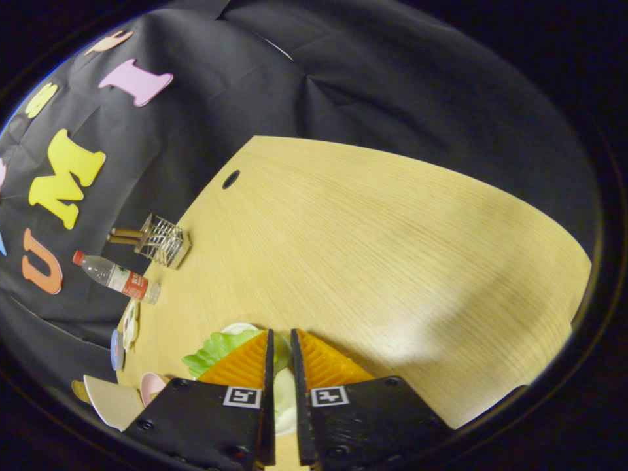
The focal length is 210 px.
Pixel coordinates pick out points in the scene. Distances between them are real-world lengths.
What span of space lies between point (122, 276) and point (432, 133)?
2.926ft

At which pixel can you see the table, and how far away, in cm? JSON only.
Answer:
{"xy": [388, 248], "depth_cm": 15.1}

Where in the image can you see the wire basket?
[164, 241]

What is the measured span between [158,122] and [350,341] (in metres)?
0.796

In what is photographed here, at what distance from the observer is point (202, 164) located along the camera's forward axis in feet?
2.011

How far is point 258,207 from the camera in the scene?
29.8 centimetres

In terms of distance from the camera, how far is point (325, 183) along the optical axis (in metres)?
0.240

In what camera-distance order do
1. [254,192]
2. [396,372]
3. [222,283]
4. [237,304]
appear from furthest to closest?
[254,192] → [222,283] → [237,304] → [396,372]

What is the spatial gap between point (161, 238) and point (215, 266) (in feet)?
0.554

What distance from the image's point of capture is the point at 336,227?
0.192 m

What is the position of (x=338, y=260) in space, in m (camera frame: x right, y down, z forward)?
(0.020, 0.023, 0.171)

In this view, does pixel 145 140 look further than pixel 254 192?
Yes

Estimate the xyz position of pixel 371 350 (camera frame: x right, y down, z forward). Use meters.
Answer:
(0.040, 0.084, 0.113)

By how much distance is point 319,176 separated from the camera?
254 mm

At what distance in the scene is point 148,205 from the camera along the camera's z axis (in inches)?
21.85

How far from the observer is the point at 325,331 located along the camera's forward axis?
0.456ft

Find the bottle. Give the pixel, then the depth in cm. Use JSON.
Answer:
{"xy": [116, 278], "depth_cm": 28.1}

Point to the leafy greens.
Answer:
[214,350]

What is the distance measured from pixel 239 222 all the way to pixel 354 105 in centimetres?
62.5

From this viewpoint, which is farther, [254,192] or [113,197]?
[113,197]

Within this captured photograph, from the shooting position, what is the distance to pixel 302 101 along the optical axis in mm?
642
